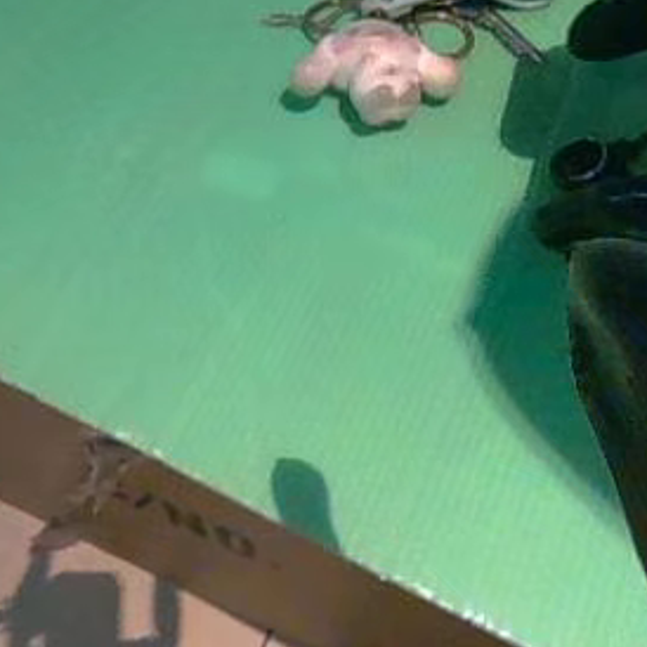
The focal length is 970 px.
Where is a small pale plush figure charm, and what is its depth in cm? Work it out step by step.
Position in the image: (374, 62)
Endpoints: (315, 46), (439, 98)
Size in pixels = √((439 − 315)² + (98 − 46)²) = 134 px
Real size ≈ 4.4 cm
Distance from the camera = focal length × real size ÷ size in pixels = 970 × 4.4 ÷ 134 = 31.9 cm
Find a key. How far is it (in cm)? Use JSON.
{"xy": [480, 10], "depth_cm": 34.0}
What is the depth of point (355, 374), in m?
0.265
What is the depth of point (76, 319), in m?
0.282
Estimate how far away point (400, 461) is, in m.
0.250
